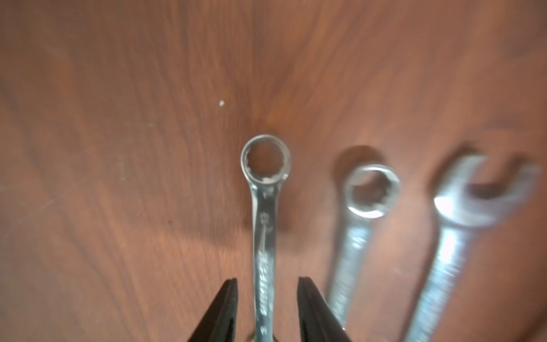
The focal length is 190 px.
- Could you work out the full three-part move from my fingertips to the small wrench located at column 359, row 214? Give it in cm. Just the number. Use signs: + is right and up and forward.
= [4.2, 3.1, 1.0]
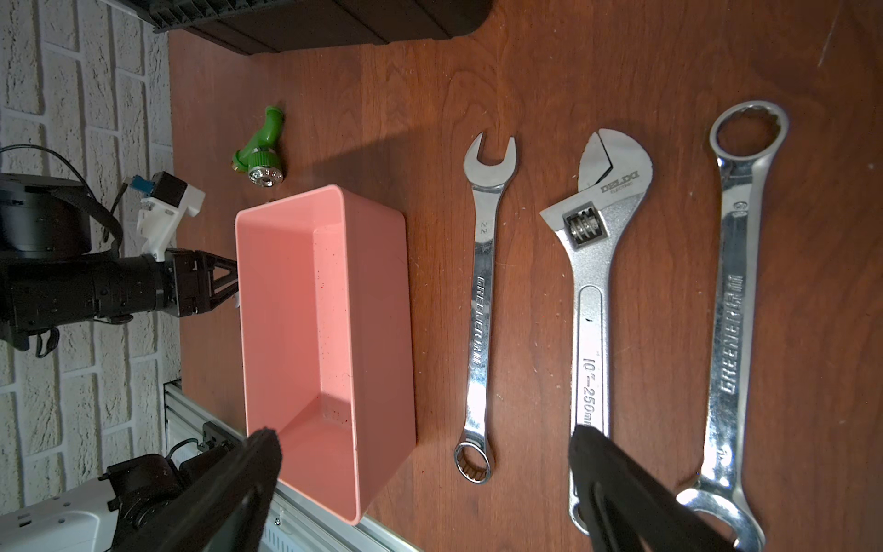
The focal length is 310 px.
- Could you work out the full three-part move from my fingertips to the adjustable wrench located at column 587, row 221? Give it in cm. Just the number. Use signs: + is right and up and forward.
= [9.6, 2.8, 12.5]
